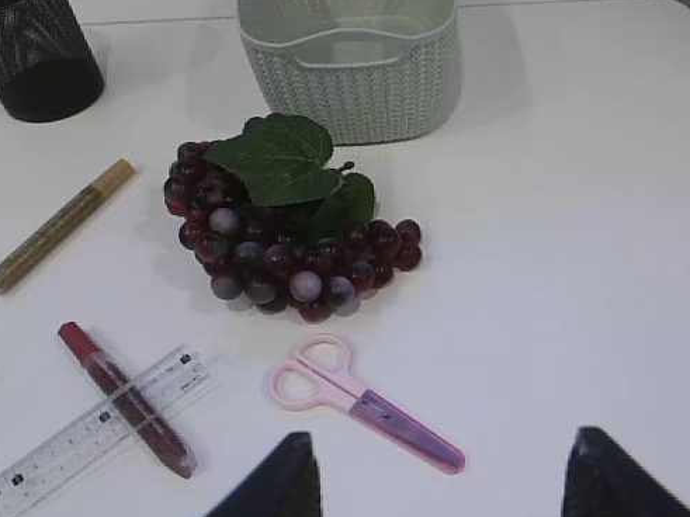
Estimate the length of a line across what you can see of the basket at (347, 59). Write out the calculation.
Real size ≈ 14.5 cm
Edge pixels: (253, 70), (460, 70)
Apparent size = 460 - 253 = 207 px
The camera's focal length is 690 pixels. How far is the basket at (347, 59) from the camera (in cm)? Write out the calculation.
Distance from the camera = focal length * real size / apparent size = 690 * 14.5 / 207 = 48.3 cm
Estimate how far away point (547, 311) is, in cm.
42.3
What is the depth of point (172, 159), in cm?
51.9
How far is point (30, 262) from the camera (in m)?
0.449
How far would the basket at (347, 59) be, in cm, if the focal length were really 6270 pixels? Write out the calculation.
Distance from the camera = focal length * real size / apparent size = 6270 * 14.5 / 207 = 439.2 cm
